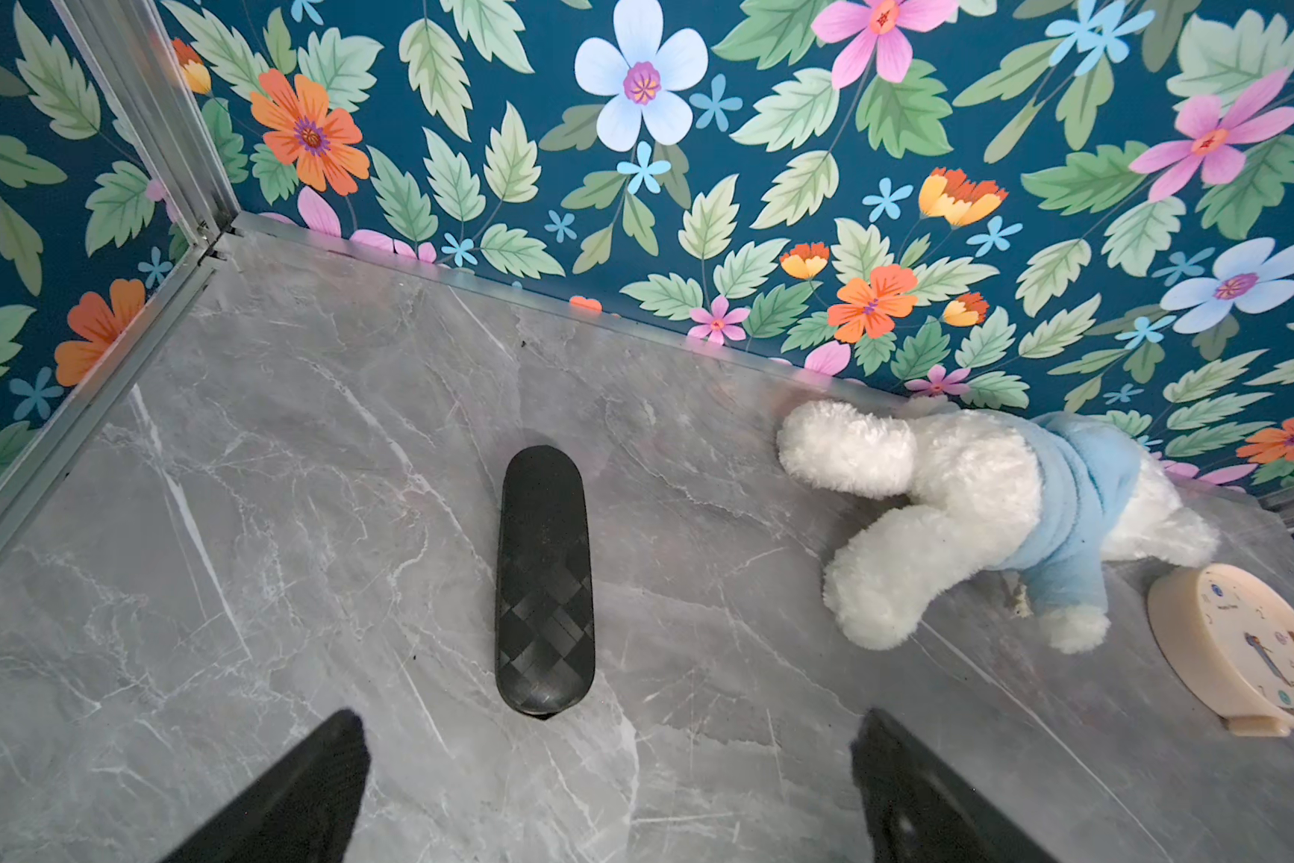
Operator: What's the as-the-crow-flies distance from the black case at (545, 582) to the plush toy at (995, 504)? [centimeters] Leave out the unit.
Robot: 31.7
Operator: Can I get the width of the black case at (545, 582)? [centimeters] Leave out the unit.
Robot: 6.0
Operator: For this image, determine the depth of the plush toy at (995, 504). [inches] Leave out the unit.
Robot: 13.9
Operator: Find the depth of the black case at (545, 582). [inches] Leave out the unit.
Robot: 12.3
